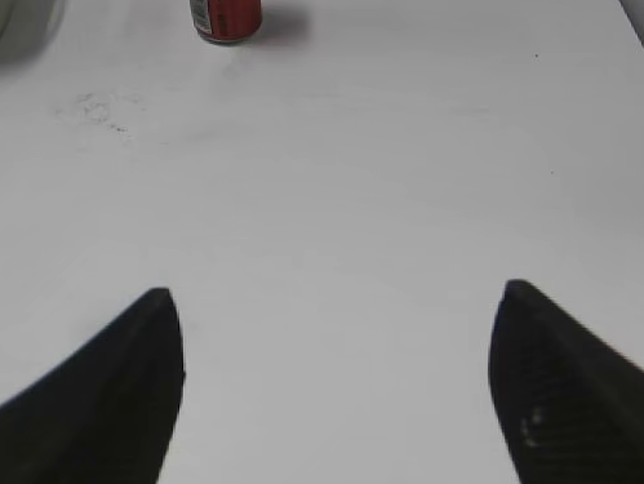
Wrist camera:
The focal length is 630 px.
Operator: Which one is farther, camera-wise: the spot at x=247, y=411 or the spot at x=71, y=10?
Robot: spot at x=71, y=10
Operator: Give me the range from the camera to the spot at x=408, y=300. (in inches) Digits only.
Robot: 14.5
Operator: Which sits closer to the camera, the spot at x=25, y=309 or the spot at x=351, y=150, in this frame?
Robot: spot at x=25, y=309
Operator: What's the camera depth reading for the spot at x=8, y=270 (inches)? Digits only.
Robot: 14.9
Operator: What's the z-distance of the spot at x=251, y=394 from the camera (inches)? Digits only.
Robot: 13.2
